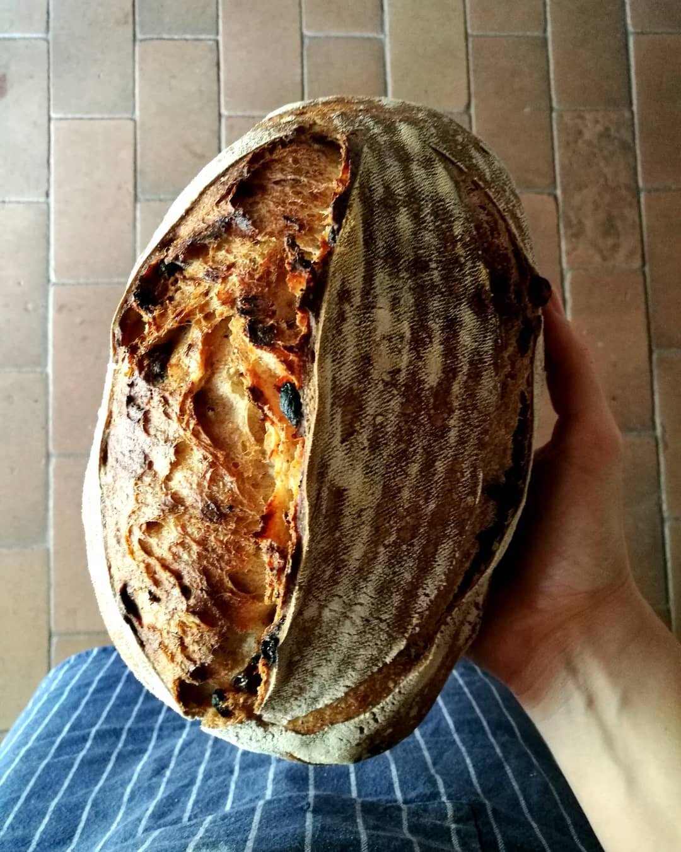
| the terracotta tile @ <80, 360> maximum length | 0.2 m |
